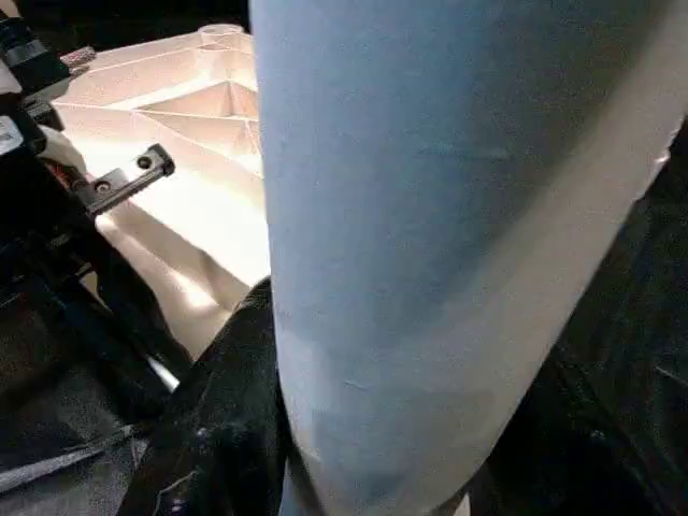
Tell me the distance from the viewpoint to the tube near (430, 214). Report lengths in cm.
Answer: Roughly 4.6 cm.
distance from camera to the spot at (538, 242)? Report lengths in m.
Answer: It's roughly 0.048 m from the lens.
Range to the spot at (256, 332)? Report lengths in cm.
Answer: Its depth is about 7.5 cm.
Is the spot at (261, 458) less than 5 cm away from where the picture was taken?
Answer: No.
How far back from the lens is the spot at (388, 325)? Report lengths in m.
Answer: It's 0.054 m away.
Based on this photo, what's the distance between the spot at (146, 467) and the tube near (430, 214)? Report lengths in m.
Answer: Roughly 0.048 m.
